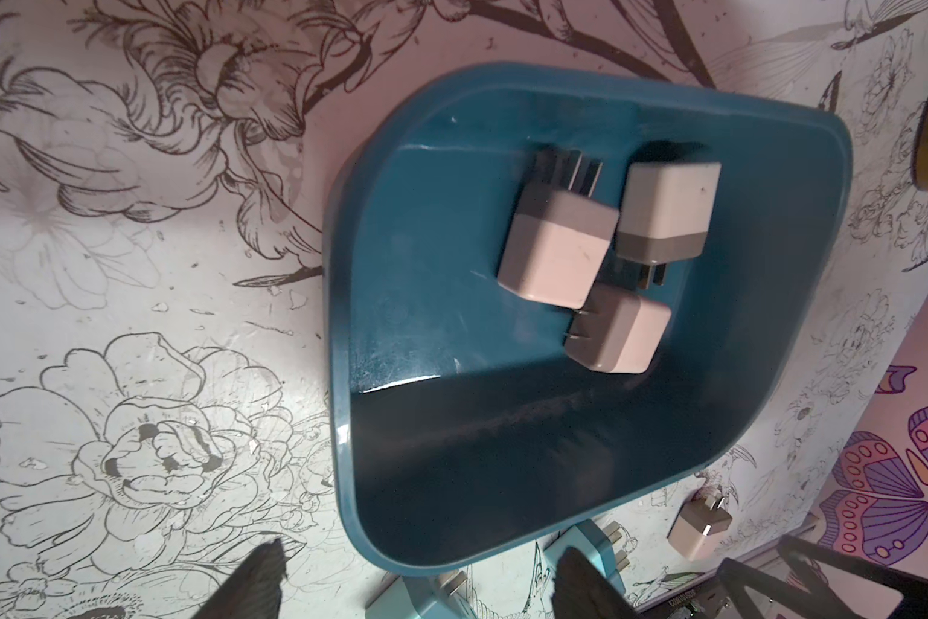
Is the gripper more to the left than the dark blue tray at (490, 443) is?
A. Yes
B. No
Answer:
A
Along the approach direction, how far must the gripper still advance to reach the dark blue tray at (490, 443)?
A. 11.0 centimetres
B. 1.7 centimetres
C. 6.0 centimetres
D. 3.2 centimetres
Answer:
A
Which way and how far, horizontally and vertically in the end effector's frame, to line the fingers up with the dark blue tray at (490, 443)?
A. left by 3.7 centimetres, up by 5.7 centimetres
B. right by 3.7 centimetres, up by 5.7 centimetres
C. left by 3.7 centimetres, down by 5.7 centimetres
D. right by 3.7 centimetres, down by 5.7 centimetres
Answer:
D
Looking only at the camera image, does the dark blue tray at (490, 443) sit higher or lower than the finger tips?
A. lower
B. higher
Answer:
B
